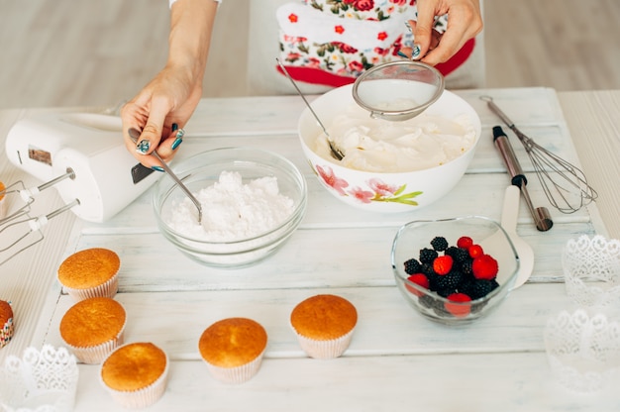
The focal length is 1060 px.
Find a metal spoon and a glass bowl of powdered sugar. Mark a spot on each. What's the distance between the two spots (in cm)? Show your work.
Metal spoon: pixel (329, 140), depth ≈ 133.1 cm
Glass bowl of powdered sugar: pixel (231, 205), depth ≈ 126.4 cm
Difference across the image ≈ 14.4 cm
Depth difference = 133.1 - 126.4 = 6.7 cm
Straight-line distance = √(difference across the image² + depth difference²) = √(14.4² + 6.7²) = 15.9 cm
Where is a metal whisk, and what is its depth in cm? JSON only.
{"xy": [552, 170], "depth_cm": 137.1}
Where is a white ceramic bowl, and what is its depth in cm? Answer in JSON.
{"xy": [383, 182], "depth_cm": 125.2}
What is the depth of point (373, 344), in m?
1.158
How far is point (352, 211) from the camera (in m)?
1.330
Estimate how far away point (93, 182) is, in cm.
130.4
